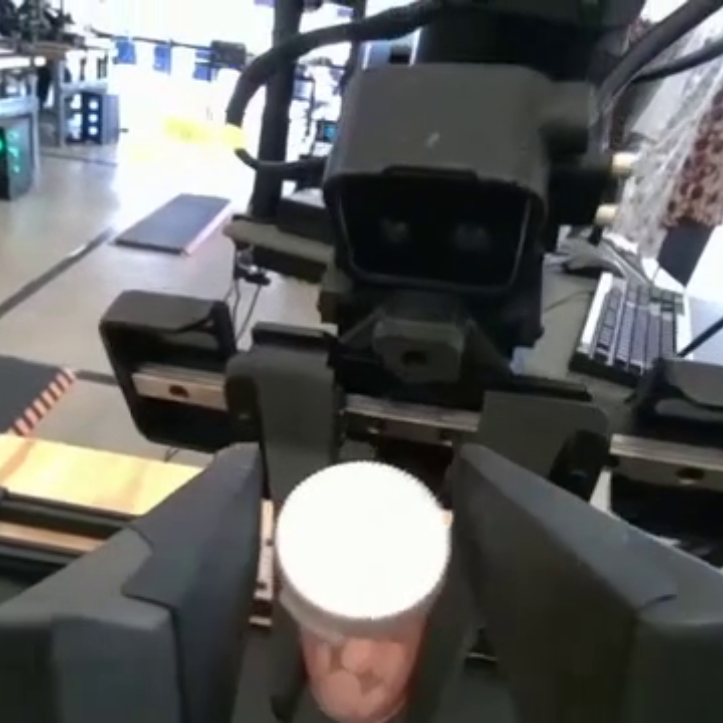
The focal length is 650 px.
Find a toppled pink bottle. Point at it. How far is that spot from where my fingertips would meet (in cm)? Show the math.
Where the fingertips would meet: at (356, 481), depth ≈ 11.0 cm
Toppled pink bottle: at (360, 533), depth ≈ 9.7 cm
Ahead = object depth - fingertip depth = 9.7 - 11.0 = -1.3 cm
Right of the fingertips ≈ -0.1 cm
Down from the fingertips ≈ 0.6 cm
Straight-line distance = √(ahead² + right² + down²) = √((-1.3)² + (-0.1)² + 0.6²) = 1.4 cm
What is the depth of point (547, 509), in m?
0.078
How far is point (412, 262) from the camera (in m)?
0.169
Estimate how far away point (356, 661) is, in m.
0.102
